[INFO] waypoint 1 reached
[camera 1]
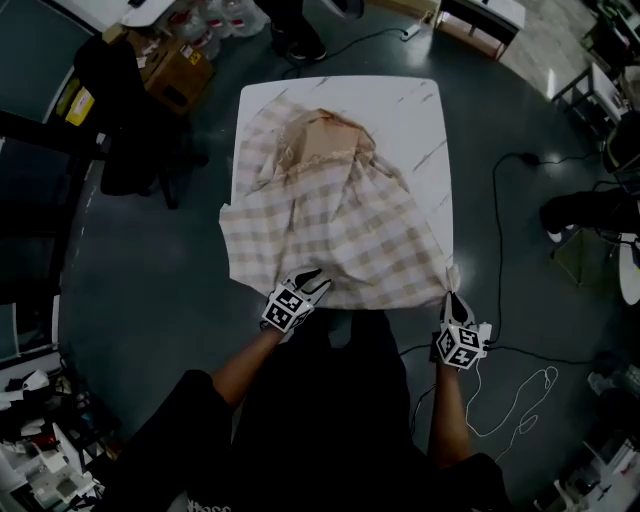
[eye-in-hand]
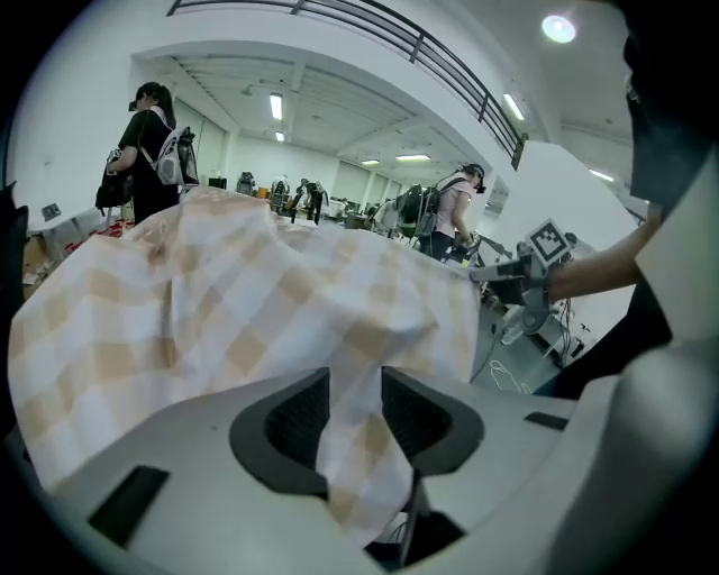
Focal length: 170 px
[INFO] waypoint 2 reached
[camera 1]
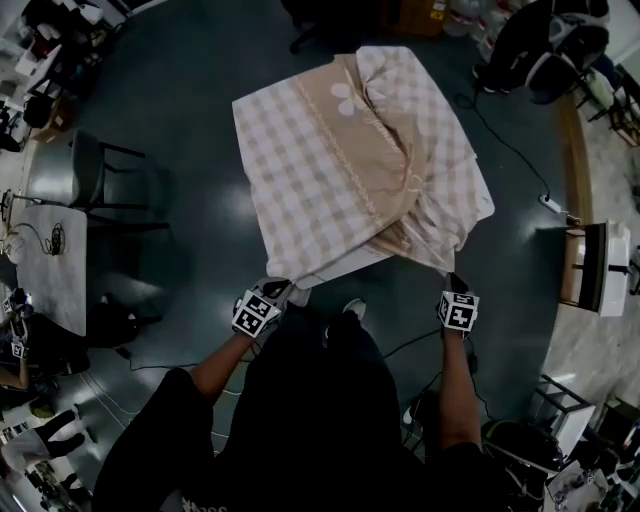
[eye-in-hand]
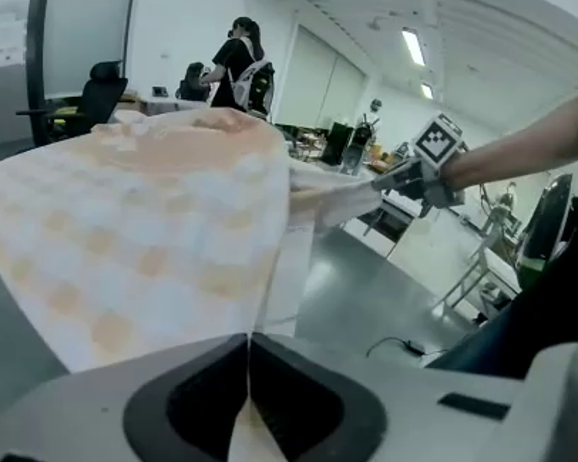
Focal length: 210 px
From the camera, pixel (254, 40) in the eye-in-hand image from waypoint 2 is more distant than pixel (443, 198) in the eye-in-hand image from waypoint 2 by 913 mm.
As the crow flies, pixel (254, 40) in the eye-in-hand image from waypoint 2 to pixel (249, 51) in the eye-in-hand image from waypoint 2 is 133 mm.
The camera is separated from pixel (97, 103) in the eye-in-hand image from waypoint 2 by 1016 mm.
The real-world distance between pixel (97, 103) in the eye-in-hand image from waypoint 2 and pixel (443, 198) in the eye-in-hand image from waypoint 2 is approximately 1953 mm.
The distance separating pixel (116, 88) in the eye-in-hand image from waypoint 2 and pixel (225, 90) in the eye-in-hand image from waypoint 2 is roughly 820 mm.
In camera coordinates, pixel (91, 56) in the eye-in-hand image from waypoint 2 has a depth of 1273 mm.
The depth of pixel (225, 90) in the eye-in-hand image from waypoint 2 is 1435 mm.
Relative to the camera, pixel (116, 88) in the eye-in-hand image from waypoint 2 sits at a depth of 1027 mm.
